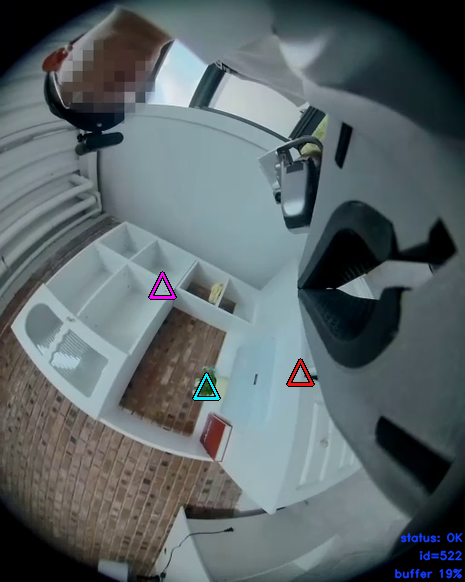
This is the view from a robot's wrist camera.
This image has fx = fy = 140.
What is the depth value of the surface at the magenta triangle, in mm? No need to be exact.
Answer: 735 mm
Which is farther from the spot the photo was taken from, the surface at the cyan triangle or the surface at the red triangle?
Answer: The surface at the cyan triangle
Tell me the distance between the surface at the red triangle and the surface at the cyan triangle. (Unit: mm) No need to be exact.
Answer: 517 mm
